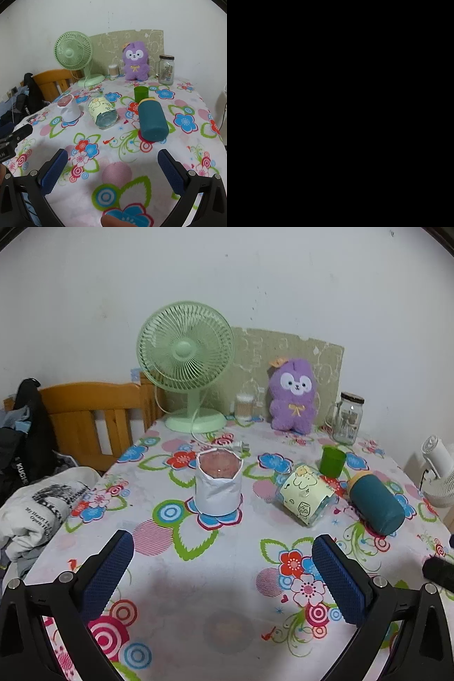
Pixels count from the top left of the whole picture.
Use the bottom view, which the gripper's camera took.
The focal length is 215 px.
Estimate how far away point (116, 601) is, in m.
0.175
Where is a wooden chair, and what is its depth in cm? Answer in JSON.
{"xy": [77, 427], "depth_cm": 71.4}
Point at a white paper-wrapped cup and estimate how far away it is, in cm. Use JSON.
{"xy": [218, 483], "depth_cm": 26.5}
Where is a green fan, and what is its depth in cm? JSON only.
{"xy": [188, 366], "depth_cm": 41.9}
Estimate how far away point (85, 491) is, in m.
0.491
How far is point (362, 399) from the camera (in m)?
0.467
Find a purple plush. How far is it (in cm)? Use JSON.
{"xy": [292, 394], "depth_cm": 53.5}
